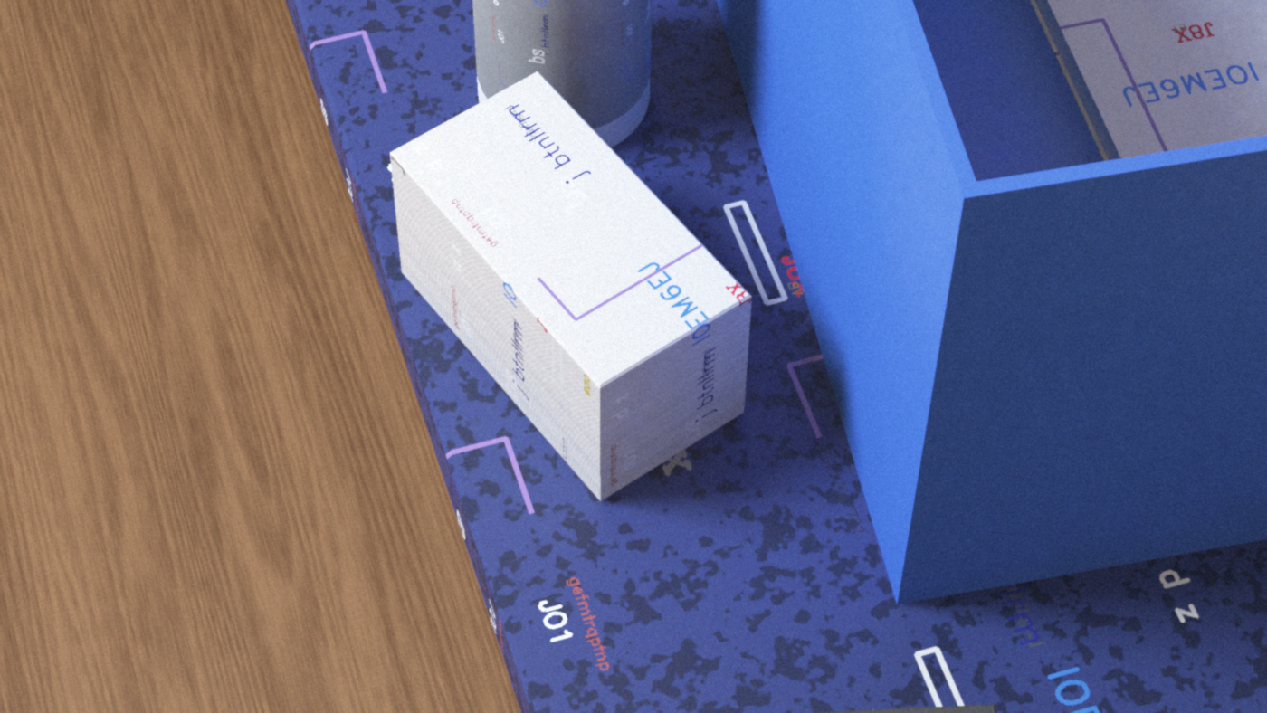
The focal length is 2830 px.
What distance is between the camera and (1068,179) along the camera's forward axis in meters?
0.78

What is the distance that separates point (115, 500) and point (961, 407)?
51.45 inches

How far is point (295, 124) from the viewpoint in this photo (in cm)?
228.2

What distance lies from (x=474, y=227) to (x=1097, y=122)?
0.840ft

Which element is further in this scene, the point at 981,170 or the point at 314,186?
the point at 314,186

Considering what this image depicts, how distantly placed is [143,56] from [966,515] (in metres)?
1.53

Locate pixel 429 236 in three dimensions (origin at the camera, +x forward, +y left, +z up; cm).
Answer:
(98.6, 7.1, 4.2)

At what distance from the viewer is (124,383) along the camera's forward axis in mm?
2134

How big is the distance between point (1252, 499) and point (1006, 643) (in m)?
0.10

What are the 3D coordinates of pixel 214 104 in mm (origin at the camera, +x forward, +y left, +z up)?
(2293, 340, 204)

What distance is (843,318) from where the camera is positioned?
96.4 centimetres

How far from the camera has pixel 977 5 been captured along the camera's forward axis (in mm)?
1107

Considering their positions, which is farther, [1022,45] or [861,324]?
[1022,45]

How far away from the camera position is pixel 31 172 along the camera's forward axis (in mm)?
2251

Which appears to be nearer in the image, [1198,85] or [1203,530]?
[1203,530]

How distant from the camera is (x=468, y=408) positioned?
3.277 feet

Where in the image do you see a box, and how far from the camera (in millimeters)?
(571, 283), 943 millimeters

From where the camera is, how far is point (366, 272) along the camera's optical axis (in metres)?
2.20
